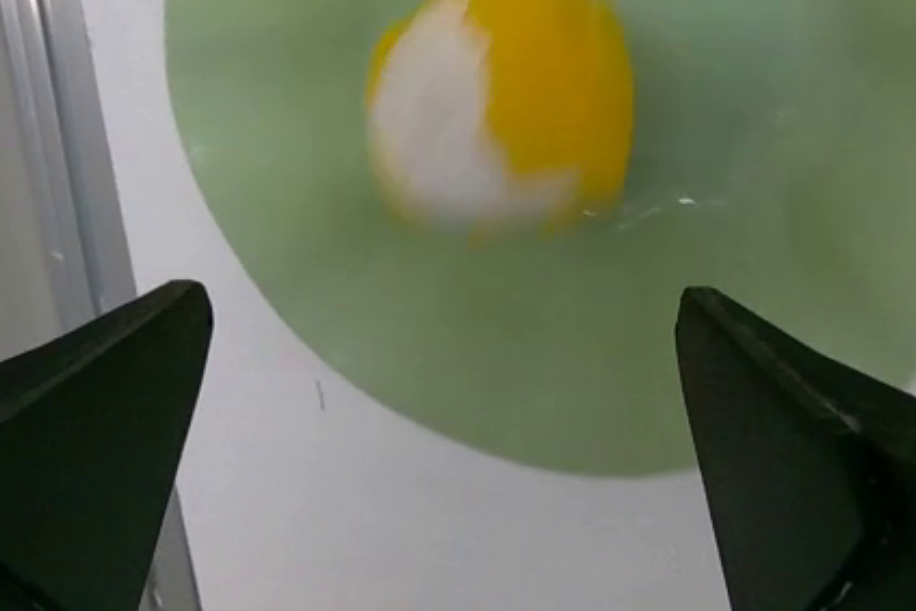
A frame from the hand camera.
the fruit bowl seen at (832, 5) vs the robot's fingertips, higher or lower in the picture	Higher.
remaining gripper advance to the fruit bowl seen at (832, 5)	0.107 m.
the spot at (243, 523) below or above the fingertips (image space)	Below.
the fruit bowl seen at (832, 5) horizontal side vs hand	Right.
